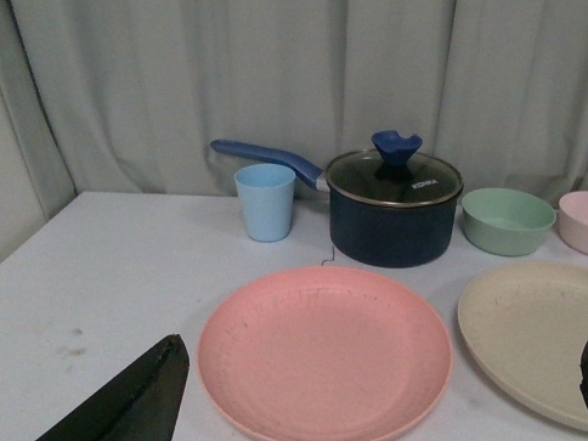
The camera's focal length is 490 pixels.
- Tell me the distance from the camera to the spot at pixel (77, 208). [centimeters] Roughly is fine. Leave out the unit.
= 74
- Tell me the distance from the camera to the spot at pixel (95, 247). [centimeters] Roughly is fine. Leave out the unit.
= 64
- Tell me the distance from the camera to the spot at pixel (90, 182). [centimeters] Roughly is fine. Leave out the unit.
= 77
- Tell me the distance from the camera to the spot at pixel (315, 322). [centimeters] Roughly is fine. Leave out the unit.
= 50
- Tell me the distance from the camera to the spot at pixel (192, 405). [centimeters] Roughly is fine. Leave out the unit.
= 41
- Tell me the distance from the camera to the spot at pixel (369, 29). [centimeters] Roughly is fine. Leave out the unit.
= 58
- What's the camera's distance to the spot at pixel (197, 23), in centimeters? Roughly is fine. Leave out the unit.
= 61
